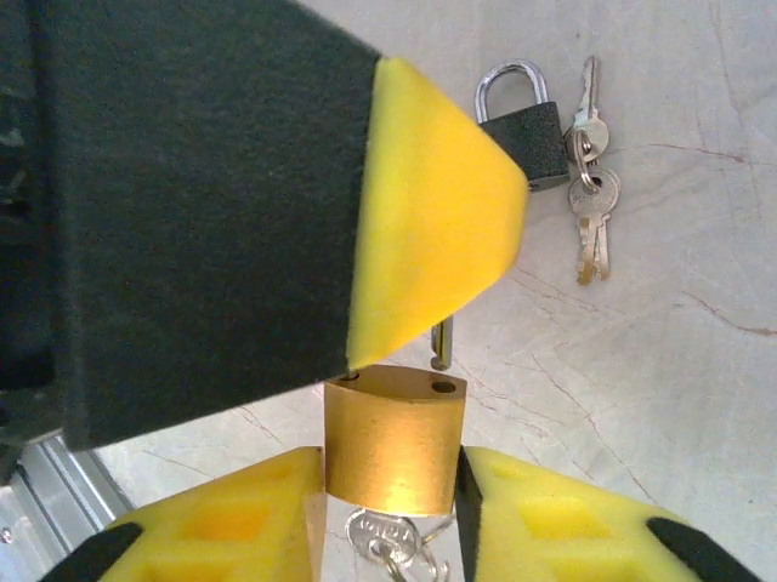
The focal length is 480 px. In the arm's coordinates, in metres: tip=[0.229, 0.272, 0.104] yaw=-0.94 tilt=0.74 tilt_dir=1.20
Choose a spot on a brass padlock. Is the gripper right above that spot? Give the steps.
Brass padlock: at (395, 417)
Going straight down, the gripper lands at: (390, 472)
Error right in the picture ≈ 0.007 m
Error up in the picture ≈ 0.012 m
Picture right, in the arm's axes = (cos(yaw), sin(yaw)) = (cos(-0.94), sin(-0.94)) = (0.590, -0.808)
Picture up, in the arm's axes = (-sin(yaw), cos(yaw)) = (0.808, 0.590)
Move = error right · picture right + error up · picture up = 0.007 · (0.590, -0.808) + 0.012 · (0.808, 0.590) = (0.014, 0.001) m
Goal = tip + move = (0.229, 0.272) + (0.014, 0.001) = (0.243, 0.273) m
Length of the move = √(0.014² + 0.001²) = 0.014 m
Lined up (within 0.02 m)? 0.014 < 0.02, so yes
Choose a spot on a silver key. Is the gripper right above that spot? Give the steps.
Silver key: at (591, 206)
Going straight down, the gripper lands at: (390, 472)
Error right in the picture ≈ 0.036 m
Error up in the picture ≈ 0.074 m
Picture right, in the arm's axes = (cos(yaw), sin(yaw)) = (cos(-0.94), sin(-0.94)) = (0.590, -0.808)
Picture up, in the arm's axes = (-sin(yaw), cos(yaw)) = (0.808, 0.590)
Move = error right · picture right + error up · picture up = 0.036 · (0.590, -0.808) + 0.074 · (0.808, 0.590) = (0.081, 0.015) m
Goal = tip + move = (0.229, 0.272) + (0.081, 0.015) = (0.310, 0.287) m
Length of the move = √(0.081² + 0.015²) = 0.082 m
Lined up (within 0.02 m)? 0.082 ≥ 0.02, so no
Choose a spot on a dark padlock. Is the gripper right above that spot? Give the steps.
Dark padlock: at (527, 133)
Going straight down, the gripper lands at: (390, 472)
Error right in the picture ≈ 0.018 m
Error up in the picture ≈ 0.101 m
Picture right, in the arm's axes = (cos(yaw), sin(yaw)) = (cos(-0.94), sin(-0.94)) = (0.590, -0.808)
Picture up, in the arm's axes = (-sin(yaw), cos(yaw)) = (0.808, 0.590)
Move = error right · picture right + error up · picture up = 0.018 · (0.590, -0.808) + 0.101 · (0.808, 0.590) = (0.092, 0.045) m
Goal = tip + move = (0.229, 0.272) + (0.092, 0.045) = (0.321, 0.317) m
Length of the move = √(0.092² + 0.045²) = 0.102 m
Lined up (within 0.02 m)? 0.102 ≥ 0.02, so no
